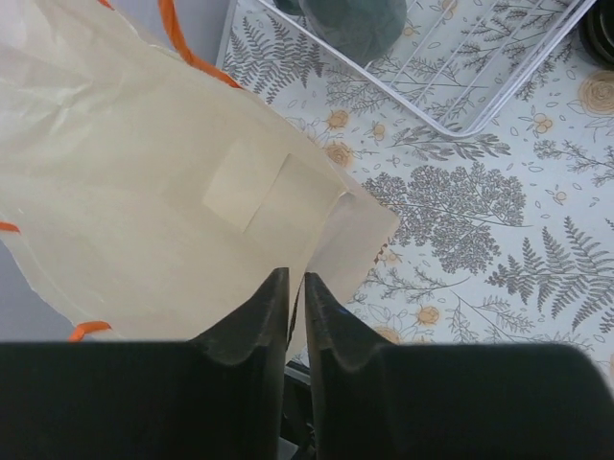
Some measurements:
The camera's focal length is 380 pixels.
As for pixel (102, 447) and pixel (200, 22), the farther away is pixel (200, 22).
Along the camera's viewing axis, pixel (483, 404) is 3.0 cm out.
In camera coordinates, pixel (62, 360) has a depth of 3.2 cm.
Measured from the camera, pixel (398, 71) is 37.3 cm away.
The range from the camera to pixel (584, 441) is 2.8 cm.
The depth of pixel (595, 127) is 31.9 cm.
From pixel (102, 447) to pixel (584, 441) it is 3.6 cm.
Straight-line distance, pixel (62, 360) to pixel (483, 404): 3.5 cm.
